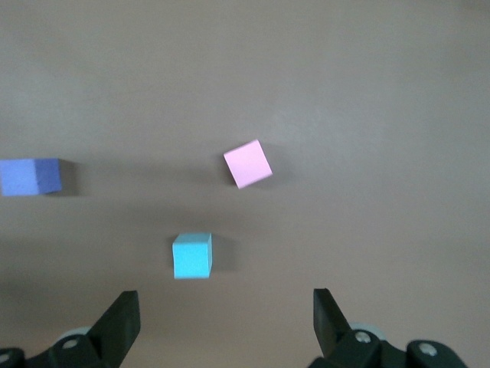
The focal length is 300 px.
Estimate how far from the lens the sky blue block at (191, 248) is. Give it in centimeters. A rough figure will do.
Looks like 49 cm.
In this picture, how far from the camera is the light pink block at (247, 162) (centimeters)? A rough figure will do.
About 48 cm.
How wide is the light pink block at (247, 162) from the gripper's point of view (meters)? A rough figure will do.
Around 0.06 m across.
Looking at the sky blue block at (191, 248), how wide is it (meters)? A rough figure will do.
I'd estimate 0.06 m.
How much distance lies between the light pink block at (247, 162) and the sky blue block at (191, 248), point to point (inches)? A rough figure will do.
Just about 7 in.
